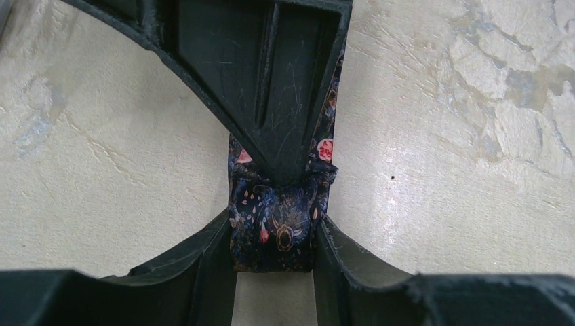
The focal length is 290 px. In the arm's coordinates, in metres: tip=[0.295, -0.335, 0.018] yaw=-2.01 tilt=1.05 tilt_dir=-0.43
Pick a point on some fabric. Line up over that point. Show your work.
Fabric: pixel (276, 212)
Where the gripper would land: (276, 212)
Offset right in the image ~ 0.002 m
Offset up in the image ~ -0.001 m
Image right, in the arm's axes = (cos(yaw), sin(yaw)) = (cos(-2.01), sin(-2.01)) = (-0.425, -0.905)
Image up, in the arm's axes = (-sin(yaw), cos(yaw)) = (0.905, -0.425)
Move = offset right * image right + offset up * image up = 0.002 * (-0.425, -0.905) + (-0.001) * (0.905, -0.425) = (-0.002, -0.001) m
Target = tip + move = (0.295, -0.335) + (-0.002, -0.001) = (0.293, -0.336) m
Distance to move = sqrt((-0.002)**2 + (-0.001)**2) = 0.002 m
Lined up to begin with (within 0.02 m)? 0.002 < 0.02, so yes
